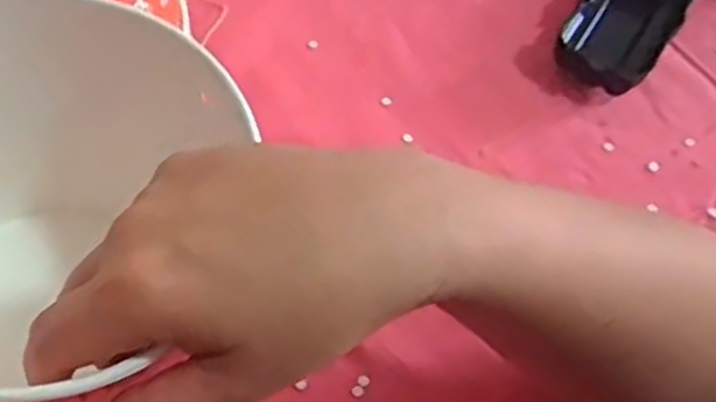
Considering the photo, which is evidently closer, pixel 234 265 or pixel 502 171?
pixel 234 265

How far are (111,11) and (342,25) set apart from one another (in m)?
0.221

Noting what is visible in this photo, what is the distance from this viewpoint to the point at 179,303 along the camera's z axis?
218mm

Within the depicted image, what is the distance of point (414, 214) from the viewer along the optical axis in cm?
23.8

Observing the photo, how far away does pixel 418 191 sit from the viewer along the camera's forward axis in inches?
9.54

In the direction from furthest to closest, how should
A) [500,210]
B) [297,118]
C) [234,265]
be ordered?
[297,118] → [500,210] → [234,265]

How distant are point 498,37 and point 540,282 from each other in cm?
28.5

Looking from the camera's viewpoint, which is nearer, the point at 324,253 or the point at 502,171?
the point at 324,253

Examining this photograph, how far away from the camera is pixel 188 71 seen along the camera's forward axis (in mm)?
311

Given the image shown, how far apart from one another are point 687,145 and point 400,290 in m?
0.322

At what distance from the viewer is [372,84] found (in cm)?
49.5

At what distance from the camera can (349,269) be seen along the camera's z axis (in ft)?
0.747

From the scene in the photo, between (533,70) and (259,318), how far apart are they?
33.8 centimetres

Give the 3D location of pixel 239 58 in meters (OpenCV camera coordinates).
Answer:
(-0.069, -0.081, 0.487)

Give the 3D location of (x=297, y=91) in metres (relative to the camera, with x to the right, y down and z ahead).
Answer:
(-0.035, -0.061, 0.481)

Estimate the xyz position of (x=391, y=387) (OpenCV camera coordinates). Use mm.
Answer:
(15, 86, 389)

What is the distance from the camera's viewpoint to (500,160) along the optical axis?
48.0cm

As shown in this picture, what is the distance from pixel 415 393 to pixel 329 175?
179 mm

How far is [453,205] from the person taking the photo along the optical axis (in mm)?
249

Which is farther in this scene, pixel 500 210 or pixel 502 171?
pixel 502 171

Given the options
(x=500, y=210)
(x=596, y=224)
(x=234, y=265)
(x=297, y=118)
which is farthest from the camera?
(x=297, y=118)

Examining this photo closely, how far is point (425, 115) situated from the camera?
1.581 feet
